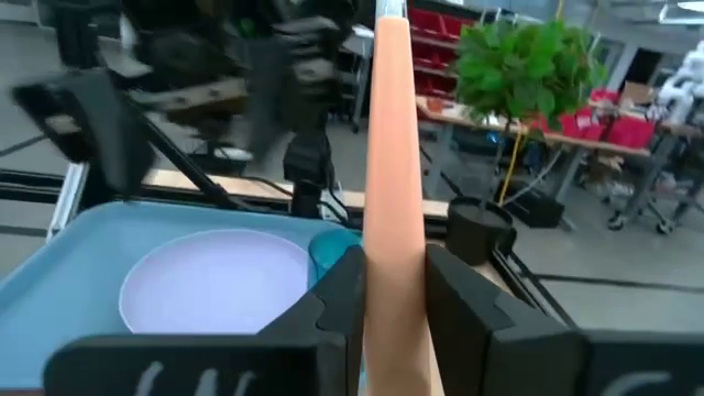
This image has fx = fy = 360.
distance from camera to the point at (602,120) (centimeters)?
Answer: 236.4 cm
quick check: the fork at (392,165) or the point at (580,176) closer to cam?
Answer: the fork at (392,165)
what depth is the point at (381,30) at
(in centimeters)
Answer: 14.8 cm
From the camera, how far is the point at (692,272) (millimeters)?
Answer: 2418 mm
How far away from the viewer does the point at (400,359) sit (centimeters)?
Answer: 8.9 cm
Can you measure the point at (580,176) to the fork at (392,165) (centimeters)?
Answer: 426.4 cm
